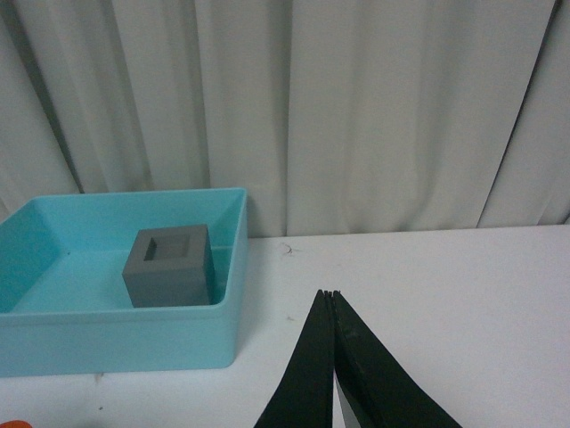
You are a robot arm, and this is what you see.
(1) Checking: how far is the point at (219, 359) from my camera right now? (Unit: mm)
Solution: 369 mm
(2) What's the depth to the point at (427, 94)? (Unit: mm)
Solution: 465 mm
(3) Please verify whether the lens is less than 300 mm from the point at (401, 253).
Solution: No
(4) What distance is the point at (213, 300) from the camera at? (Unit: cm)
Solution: 46.2 cm
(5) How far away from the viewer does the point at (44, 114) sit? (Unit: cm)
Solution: 47.5 cm
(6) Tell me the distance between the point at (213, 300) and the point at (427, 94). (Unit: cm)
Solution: 39.1 cm
